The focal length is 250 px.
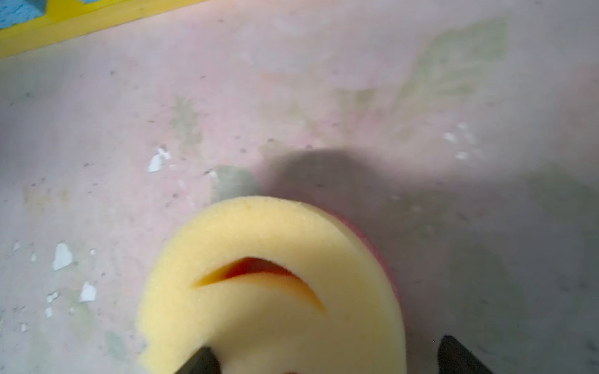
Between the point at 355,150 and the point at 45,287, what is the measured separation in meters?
0.236

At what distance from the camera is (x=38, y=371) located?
186 mm

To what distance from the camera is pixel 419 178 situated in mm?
103

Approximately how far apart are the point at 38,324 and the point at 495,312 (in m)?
0.287

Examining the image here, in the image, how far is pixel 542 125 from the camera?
88 millimetres

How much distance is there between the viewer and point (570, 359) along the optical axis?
0.074 m

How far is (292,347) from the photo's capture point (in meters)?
0.068

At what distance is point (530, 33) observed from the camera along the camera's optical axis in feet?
0.309

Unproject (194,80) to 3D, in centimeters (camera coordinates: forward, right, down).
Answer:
(16.0, -6.1, -5.8)

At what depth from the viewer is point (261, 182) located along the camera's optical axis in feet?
0.438

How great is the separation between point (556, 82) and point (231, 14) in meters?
0.161

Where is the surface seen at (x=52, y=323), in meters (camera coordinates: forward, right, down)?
(0.186, -0.172, 0.090)

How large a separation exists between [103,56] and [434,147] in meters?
0.222

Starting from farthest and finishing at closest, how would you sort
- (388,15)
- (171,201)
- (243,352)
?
(171,201) → (388,15) → (243,352)

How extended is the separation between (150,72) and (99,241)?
108 millimetres

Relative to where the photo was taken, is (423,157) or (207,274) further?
(423,157)

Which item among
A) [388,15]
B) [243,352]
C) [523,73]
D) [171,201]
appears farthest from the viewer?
[171,201]

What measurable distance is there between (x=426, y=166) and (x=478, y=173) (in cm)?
2.0

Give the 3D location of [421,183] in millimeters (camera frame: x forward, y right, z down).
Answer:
(102, 53, -1)

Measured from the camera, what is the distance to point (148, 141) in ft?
0.554

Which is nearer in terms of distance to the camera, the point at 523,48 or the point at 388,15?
the point at 523,48

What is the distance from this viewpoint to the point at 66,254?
18.7cm

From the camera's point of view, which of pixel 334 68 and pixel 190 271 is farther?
pixel 334 68
